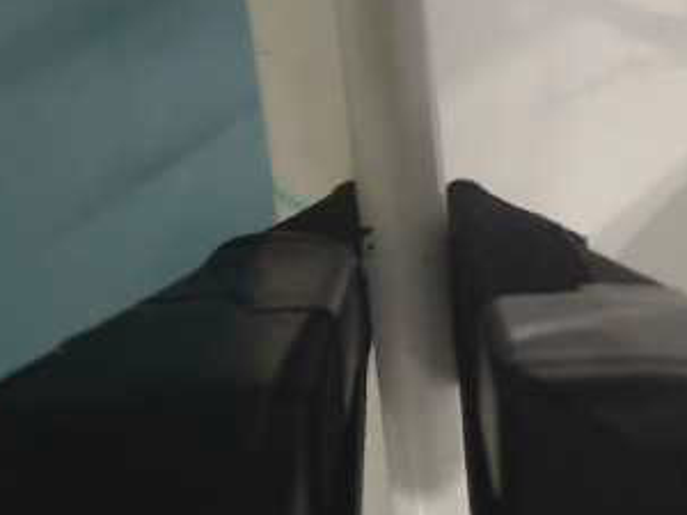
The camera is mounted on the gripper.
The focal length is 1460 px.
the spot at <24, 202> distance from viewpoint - 60.9 centimeters
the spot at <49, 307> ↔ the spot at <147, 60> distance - 11.6 centimeters
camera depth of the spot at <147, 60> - 64.7 centimeters
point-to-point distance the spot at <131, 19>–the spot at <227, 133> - 8.8 centimeters
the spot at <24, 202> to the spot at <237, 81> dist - 13.4 centimeters
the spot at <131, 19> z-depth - 63.4 centimeters
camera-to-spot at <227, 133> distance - 70.0 centimeters
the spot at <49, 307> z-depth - 63.2 centimeters
